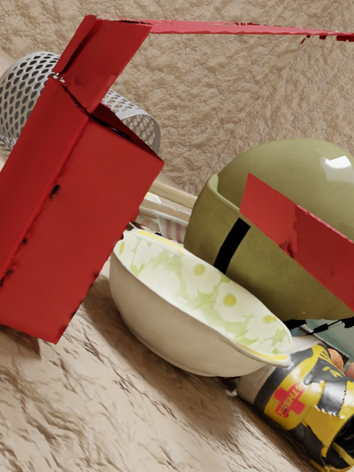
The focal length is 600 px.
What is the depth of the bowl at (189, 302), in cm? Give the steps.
Opposite edges: (113, 249), (288, 365)
Actual span ≈ 19.0 cm
Span in the image = √((288 - 113)² + (365 - 249)²) = 210 px
Depth = focal length · actual span / span in the image = 600 · 19.0 / 210 = 54.3 cm
